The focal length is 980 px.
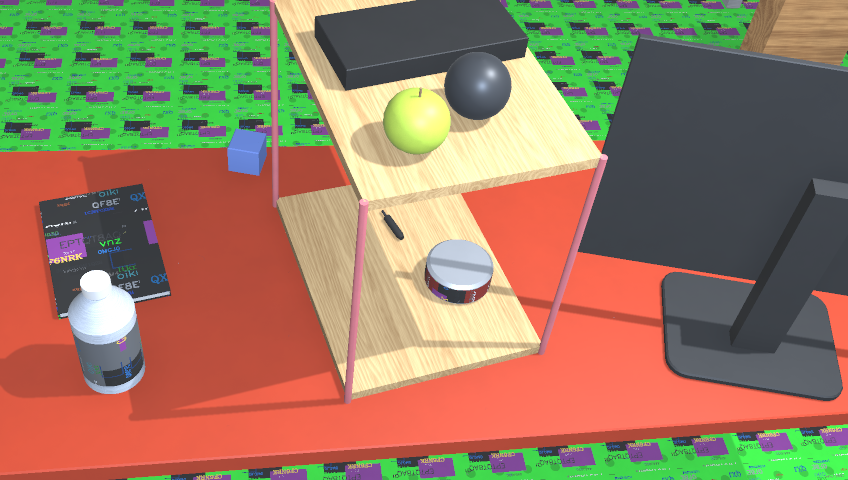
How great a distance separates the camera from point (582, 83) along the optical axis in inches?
115.84

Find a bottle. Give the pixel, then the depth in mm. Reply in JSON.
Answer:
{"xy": [106, 335], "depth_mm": 1027}

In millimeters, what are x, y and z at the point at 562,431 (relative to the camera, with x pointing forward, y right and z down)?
(1132, 160, 221)

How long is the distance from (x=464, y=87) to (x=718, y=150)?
296 millimetres

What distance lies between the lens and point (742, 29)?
3.230 meters

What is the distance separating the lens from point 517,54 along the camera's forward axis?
105.8 centimetres

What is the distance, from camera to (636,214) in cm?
112.4

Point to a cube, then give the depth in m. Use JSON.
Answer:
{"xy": [247, 152], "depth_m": 1.333}

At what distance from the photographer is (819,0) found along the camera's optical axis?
2.305m

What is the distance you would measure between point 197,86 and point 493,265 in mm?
1705

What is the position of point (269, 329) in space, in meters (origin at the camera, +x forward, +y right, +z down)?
(1.187, -0.187, 0.108)

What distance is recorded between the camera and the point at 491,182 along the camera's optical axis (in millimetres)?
936

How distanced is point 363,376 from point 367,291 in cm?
12.8

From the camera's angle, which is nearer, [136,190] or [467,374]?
[467,374]

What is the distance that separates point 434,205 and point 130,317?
461mm

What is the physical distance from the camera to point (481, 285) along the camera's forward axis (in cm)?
121.1

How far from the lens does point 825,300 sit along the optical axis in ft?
4.313

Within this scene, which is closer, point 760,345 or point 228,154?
point 760,345

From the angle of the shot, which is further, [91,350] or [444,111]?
[91,350]
